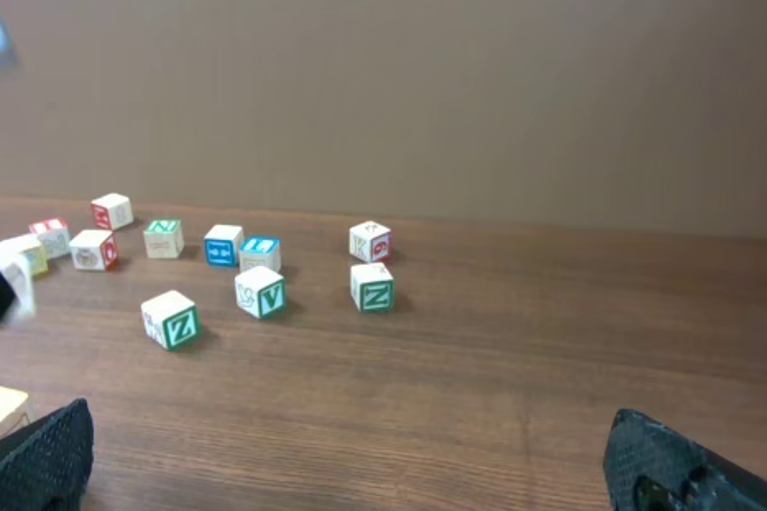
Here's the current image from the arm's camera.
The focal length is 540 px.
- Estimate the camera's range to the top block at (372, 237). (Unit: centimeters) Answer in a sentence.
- The distance between the lens and the top block at (372, 237) is 52.4 centimeters.
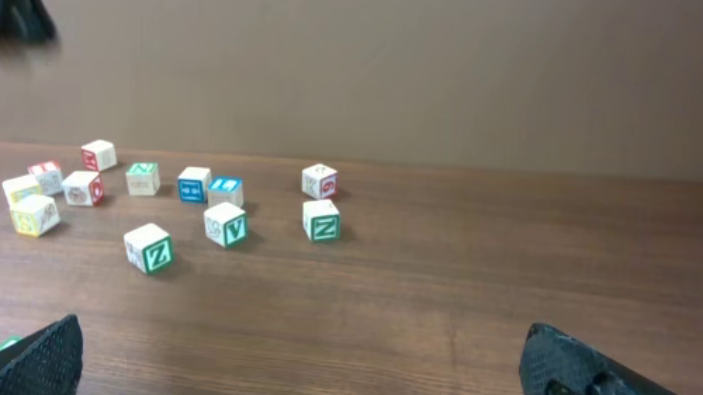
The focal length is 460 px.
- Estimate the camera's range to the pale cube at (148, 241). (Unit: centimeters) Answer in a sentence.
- The distance between the lens and the pale cube at (148, 241) is 40.5 centimeters.
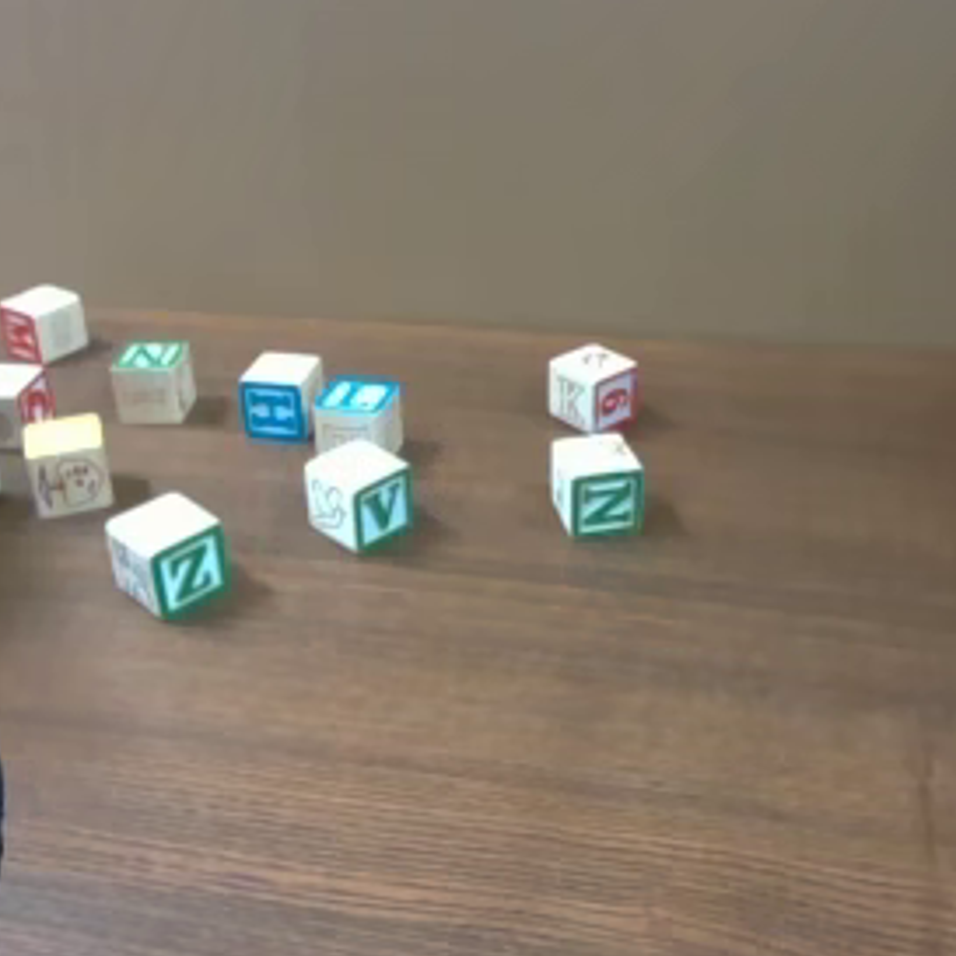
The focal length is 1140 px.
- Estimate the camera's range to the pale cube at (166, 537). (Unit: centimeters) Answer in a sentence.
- The distance between the lens and the pale cube at (166, 537) is 40.5 centimeters.
